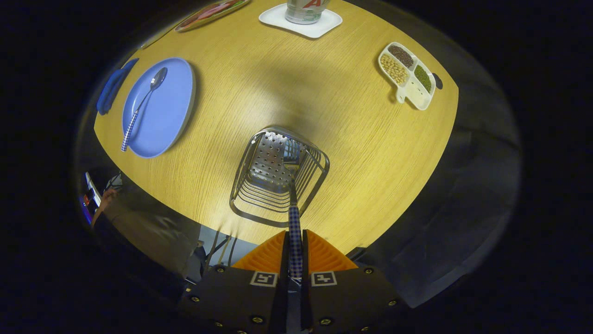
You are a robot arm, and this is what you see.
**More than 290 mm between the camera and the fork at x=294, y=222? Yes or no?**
no

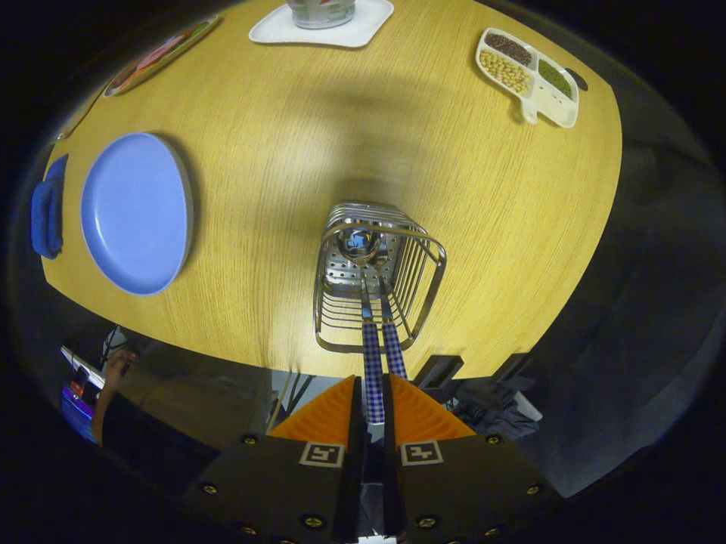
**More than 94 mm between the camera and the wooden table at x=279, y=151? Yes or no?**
yes

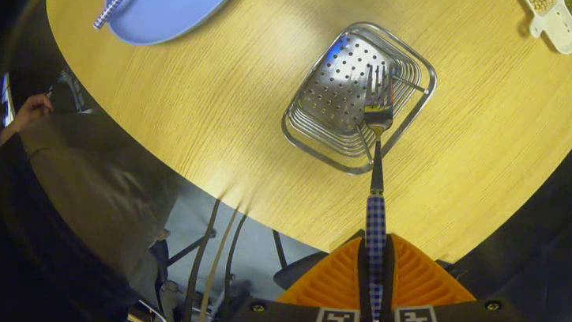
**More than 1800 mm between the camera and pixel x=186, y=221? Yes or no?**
no

